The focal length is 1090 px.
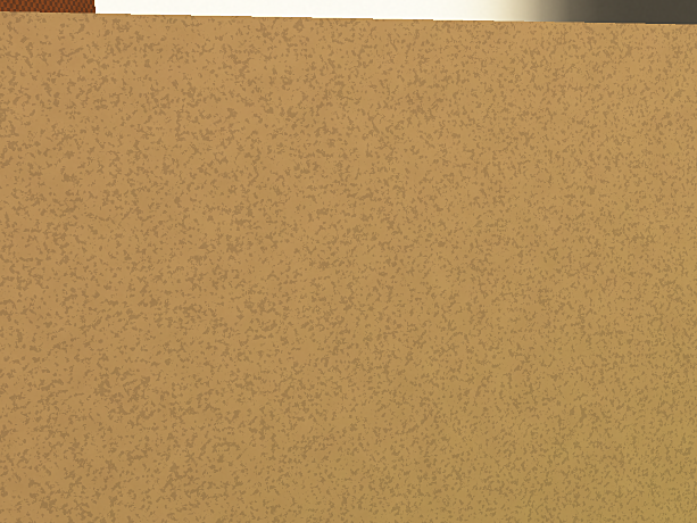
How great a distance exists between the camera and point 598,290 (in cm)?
31.6

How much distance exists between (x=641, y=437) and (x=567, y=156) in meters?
0.088

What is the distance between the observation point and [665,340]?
32.8cm

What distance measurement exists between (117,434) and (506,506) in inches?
4.51

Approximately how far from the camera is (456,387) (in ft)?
0.977

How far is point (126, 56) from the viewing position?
252 mm

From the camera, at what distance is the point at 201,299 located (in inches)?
10.43

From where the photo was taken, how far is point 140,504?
0.263 metres

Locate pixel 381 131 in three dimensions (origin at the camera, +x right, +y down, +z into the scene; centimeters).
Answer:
(0.9, -3.4, 28.2)

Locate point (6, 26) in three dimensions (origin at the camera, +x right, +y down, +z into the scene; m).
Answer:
(-0.076, -0.052, 0.240)

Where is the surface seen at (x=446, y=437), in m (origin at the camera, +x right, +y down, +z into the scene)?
(0.027, 0.048, 0.298)

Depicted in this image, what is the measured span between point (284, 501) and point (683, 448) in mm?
131

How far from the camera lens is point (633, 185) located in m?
0.318

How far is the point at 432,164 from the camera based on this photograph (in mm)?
289

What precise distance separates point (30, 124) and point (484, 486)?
15.6 centimetres

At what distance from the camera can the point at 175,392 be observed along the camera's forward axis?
264mm
